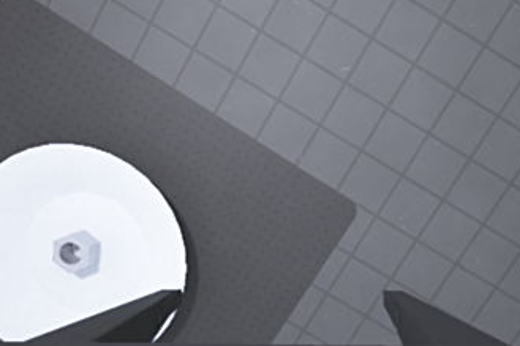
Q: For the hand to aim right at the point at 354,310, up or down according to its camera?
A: down
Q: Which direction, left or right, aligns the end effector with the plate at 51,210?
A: left
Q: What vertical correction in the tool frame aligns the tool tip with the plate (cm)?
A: 0.8 cm up
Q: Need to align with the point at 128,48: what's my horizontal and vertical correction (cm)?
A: 14.8 cm left, 15.4 cm up
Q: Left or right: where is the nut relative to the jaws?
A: left
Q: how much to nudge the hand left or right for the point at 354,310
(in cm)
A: 5.5 cm right
